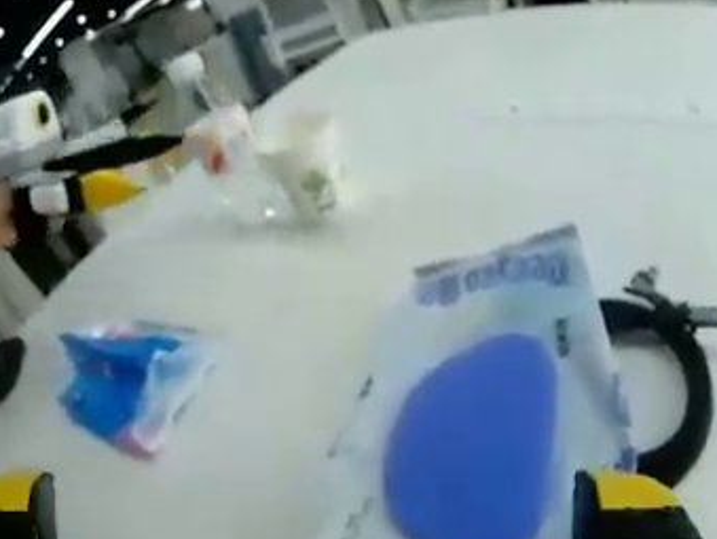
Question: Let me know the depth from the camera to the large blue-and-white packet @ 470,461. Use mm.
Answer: I'd say 168 millimetres.

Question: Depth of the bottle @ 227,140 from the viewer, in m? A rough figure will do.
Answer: Roughly 0.38 metres from the viewpoint.

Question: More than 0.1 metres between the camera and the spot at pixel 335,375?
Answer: yes

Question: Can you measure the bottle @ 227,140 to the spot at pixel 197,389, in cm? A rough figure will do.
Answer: Around 22 centimetres, point to point.

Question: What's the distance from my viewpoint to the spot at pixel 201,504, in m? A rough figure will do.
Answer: 0.21 metres.

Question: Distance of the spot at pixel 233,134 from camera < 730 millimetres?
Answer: yes

